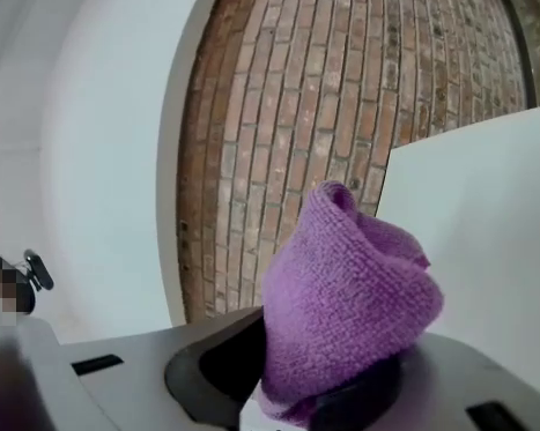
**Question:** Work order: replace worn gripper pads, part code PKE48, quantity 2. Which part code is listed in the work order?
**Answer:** The part code listed is PKE48.

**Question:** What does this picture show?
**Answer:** A gripper holds a bunched-up purple cloth near a white surface, with a red brick floor or wall and white surfaces behind it.

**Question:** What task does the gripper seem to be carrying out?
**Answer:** It seems to be picking up or moving a cloth.

**Question:** Please report the distance between the lens and the cloth @ (349,292). [millimetres] Number only.
**Answer:** 58

